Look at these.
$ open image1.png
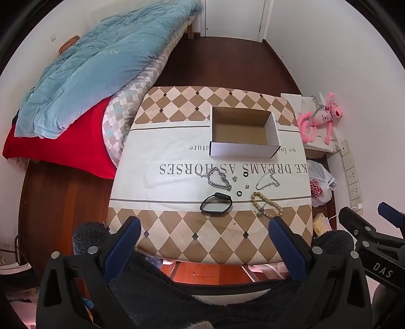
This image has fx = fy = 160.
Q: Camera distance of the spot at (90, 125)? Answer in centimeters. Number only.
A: 41.9
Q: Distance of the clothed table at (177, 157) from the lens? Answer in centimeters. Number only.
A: 41.9
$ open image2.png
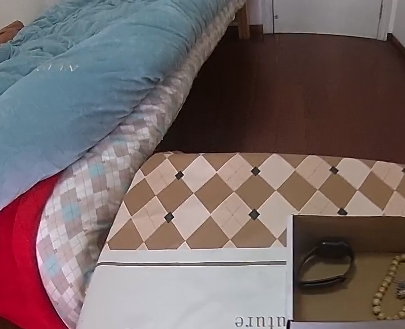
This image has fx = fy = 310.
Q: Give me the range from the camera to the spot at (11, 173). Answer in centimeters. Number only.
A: 43.5
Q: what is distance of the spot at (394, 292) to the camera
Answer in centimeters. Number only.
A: 28.4
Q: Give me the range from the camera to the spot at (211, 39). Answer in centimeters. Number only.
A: 110.2
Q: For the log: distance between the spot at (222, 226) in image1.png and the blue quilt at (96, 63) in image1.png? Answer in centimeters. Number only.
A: 70.1
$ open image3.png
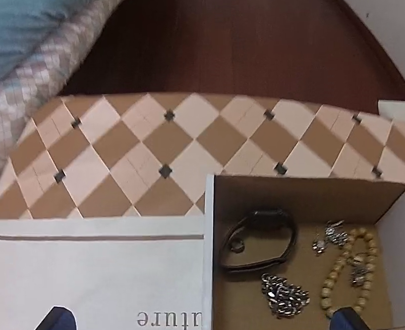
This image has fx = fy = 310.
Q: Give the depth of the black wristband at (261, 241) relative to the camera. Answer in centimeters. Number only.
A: 27.0
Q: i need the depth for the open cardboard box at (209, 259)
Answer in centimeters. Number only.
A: 19.0
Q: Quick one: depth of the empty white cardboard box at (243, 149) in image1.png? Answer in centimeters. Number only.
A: 38.0
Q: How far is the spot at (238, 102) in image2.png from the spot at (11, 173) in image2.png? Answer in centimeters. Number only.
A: 119.2
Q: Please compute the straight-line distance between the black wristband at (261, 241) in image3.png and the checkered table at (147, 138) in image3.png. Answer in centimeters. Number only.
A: 17.2
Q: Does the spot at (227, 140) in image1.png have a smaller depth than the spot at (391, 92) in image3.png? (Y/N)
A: Y
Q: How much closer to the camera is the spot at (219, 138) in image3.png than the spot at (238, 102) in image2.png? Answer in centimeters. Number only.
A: 113.9
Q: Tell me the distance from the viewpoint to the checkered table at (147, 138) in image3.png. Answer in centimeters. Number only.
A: 35.2
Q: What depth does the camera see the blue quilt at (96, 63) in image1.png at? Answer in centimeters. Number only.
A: 37.1
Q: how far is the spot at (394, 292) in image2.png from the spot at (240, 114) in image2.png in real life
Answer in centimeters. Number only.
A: 118.5
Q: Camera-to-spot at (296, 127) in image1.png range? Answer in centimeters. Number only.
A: 46.2
